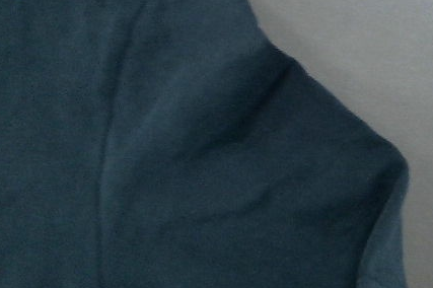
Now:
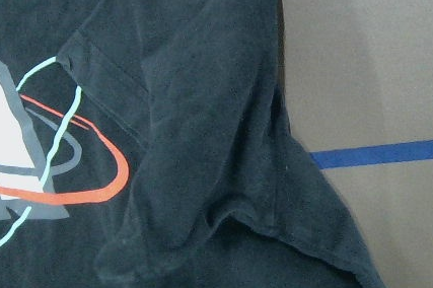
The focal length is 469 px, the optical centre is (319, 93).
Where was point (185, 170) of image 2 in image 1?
out of view
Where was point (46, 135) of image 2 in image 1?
out of view
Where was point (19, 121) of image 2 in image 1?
out of view
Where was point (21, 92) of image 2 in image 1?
out of view
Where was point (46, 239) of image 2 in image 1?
out of view
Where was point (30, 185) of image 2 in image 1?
out of view
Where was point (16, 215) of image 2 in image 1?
out of view
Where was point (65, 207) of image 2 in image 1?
out of view
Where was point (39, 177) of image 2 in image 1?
out of view
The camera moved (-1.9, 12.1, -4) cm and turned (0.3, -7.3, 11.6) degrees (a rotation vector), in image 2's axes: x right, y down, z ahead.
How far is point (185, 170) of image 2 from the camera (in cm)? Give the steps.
In image 1: out of view, so can't triangulate
Estimated depth: about 22.1 cm
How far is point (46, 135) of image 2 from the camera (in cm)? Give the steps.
In image 1: out of view, so can't triangulate
Estimated depth: about 30.4 cm
